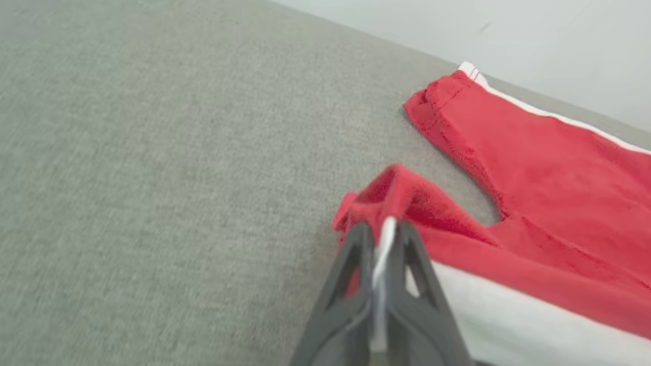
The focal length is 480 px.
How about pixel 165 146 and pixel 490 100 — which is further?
pixel 490 100

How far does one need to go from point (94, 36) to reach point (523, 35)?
519 mm

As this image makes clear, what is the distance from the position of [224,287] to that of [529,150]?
0.24m

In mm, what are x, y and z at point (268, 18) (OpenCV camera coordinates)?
(-42, -124, 371)

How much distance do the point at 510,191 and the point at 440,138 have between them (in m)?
0.06

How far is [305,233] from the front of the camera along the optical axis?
21.3 centimetres

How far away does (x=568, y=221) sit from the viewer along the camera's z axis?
0.28 metres

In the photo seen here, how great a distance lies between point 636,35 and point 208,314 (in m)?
0.68

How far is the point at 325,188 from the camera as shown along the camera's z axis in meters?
0.24

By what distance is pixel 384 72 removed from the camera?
0.36 meters

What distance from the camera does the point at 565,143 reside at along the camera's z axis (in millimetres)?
351

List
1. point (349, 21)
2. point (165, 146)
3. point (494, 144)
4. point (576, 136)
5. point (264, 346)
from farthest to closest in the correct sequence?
point (349, 21), point (576, 136), point (494, 144), point (165, 146), point (264, 346)

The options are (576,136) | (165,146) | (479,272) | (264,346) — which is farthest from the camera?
(576,136)

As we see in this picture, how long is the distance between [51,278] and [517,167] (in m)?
0.27

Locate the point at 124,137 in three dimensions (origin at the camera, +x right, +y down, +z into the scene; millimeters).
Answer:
(-91, -20, 225)

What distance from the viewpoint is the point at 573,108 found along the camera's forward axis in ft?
1.55

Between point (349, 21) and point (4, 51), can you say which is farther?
point (349, 21)

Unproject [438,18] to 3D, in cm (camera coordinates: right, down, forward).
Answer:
(14.1, -20.6, 59.7)

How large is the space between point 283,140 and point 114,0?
0.16m

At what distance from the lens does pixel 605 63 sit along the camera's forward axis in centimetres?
63.0

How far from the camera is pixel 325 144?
26.1cm

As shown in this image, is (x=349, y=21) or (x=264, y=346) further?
(x=349, y=21)

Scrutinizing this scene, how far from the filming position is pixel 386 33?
0.61 meters
